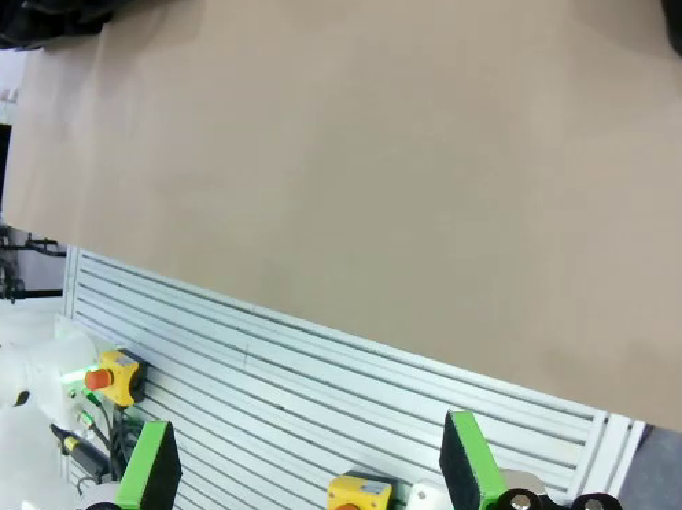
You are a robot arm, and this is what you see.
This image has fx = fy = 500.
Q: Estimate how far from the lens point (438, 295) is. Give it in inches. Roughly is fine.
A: The camera is 17in from point (438, 295).
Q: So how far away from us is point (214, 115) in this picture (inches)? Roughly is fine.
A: The camera is 22in from point (214, 115).
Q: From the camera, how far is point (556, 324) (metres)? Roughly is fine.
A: 0.38m from the camera.
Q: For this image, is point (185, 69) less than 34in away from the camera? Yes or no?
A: Yes
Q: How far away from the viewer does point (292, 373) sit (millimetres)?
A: It's roughly 667mm from the lens.
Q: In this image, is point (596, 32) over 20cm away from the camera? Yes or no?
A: Yes
